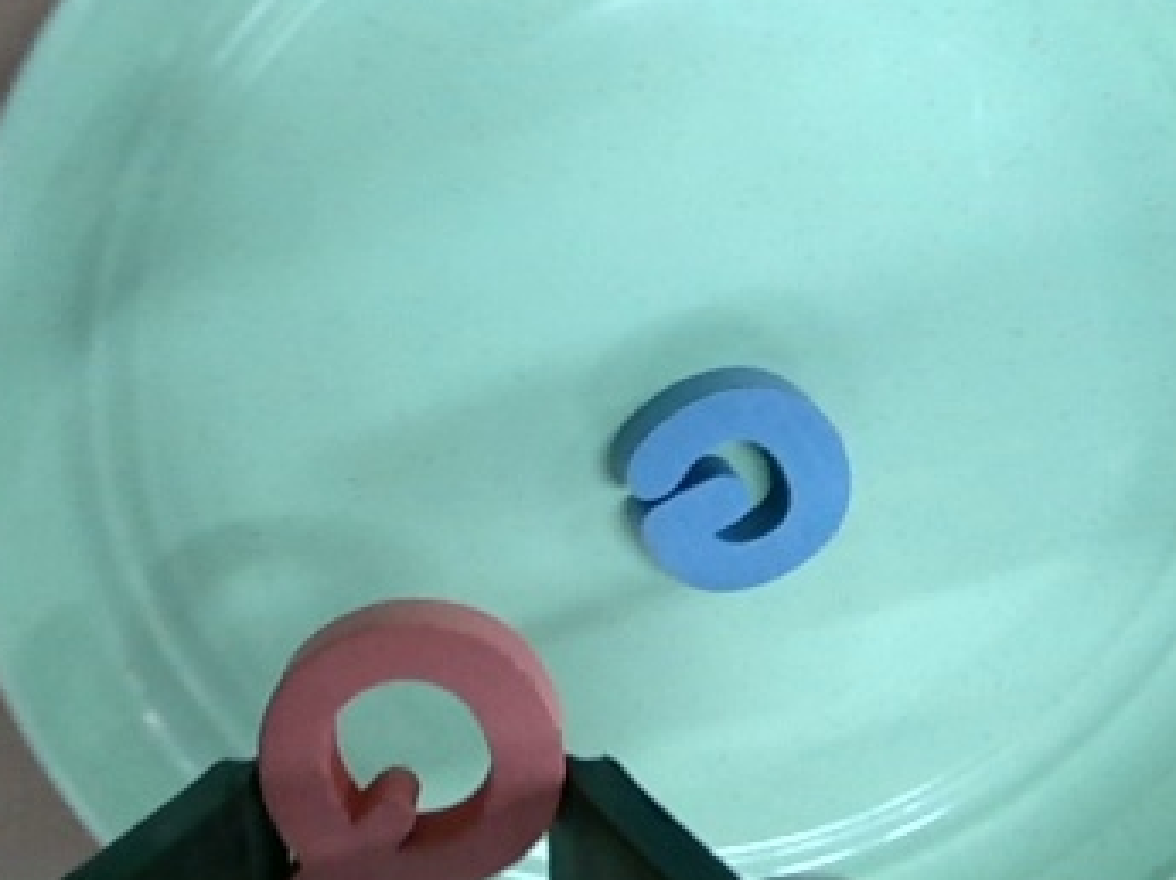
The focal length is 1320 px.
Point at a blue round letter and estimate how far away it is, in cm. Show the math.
Location: (734, 482)
Endpoints: (635, 517), (838, 437)
Size in pixels = √((838 - 635)² + (517 - 437)²) = 218 px
Real size ≈ 3.0 cm
Distance = focal length · real size / size in pixels = 1320 · 3.0 / 218 = 18.2 cm
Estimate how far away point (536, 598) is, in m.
0.193
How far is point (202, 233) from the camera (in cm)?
17.3
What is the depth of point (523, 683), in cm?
14.1
